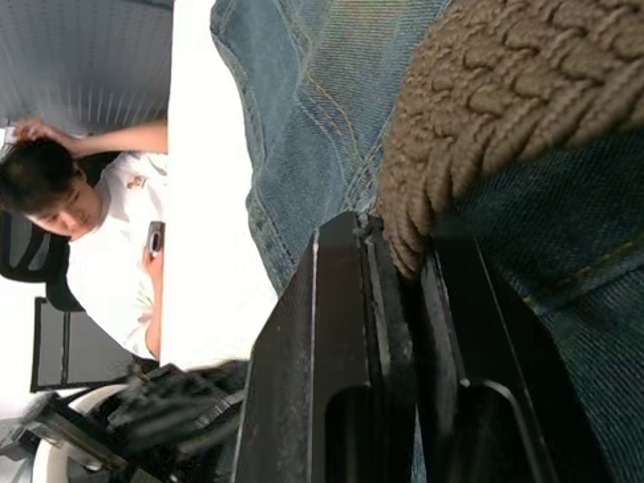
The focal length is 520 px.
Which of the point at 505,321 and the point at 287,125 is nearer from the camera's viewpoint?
the point at 505,321

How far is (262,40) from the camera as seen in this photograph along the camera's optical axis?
0.323 metres

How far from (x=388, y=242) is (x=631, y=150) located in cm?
4.2

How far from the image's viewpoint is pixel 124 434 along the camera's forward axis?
0.214 m

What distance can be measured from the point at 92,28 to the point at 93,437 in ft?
2.975

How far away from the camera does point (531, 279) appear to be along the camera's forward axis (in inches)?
3.99

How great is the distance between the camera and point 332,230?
8.0 centimetres

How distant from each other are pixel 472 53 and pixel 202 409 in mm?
177

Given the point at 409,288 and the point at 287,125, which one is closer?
the point at 409,288

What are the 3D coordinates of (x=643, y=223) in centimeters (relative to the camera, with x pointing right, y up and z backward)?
(5.3, 0.3, -8.2)

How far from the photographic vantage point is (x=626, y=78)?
0.056 m

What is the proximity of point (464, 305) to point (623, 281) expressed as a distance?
1.58 inches

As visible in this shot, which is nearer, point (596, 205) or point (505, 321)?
point (505, 321)

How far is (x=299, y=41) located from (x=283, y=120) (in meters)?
0.039

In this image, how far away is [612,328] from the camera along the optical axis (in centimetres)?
8.9

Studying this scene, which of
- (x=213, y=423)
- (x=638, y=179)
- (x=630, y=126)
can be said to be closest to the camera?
(x=630, y=126)

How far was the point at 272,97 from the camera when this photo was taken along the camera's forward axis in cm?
29.2

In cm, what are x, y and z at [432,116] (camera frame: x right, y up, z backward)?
(1.6, 1.9, -7.6)

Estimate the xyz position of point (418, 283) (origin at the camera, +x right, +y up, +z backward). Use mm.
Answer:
(14, -6, -75)

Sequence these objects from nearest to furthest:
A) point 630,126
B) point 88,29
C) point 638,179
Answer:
point 630,126 < point 638,179 < point 88,29

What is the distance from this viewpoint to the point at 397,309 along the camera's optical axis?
0.222ft

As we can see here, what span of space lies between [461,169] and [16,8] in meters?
1.036

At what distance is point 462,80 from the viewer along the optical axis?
2.84 inches
